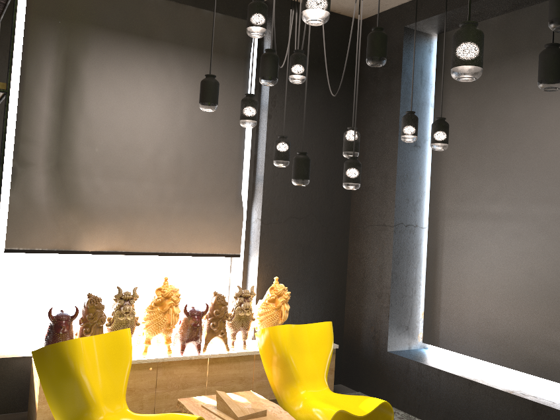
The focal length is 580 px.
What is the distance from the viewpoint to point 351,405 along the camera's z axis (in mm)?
4418

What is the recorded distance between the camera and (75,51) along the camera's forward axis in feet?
16.3

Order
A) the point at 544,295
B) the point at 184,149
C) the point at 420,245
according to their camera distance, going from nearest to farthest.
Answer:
the point at 544,295
the point at 184,149
the point at 420,245

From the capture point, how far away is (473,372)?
5157 millimetres

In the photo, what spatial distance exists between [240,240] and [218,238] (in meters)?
0.24

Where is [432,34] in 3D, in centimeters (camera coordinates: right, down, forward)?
(157, -180, 598)

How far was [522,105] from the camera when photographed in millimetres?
5084

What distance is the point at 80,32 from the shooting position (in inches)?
196

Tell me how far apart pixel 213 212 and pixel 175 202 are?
1.32 feet

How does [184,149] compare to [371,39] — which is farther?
[184,149]

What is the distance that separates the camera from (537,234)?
4915 millimetres

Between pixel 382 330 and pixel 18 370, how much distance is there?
3303 mm

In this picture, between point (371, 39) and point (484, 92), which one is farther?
point (484, 92)

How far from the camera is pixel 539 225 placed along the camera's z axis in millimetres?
4903

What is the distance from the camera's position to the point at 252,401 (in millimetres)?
4549

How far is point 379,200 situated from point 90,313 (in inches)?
118

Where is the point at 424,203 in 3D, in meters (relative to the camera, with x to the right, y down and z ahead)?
(1.46, -0.07, 5.96)

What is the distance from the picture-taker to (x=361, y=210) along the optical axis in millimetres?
6179

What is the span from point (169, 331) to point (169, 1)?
9.91ft

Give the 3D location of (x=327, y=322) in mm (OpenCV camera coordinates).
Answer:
(393, 928, 4897)

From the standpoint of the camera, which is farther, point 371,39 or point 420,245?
point 420,245

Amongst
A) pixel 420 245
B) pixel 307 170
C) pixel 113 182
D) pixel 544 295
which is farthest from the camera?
pixel 420 245

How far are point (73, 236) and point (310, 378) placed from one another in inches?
91.3
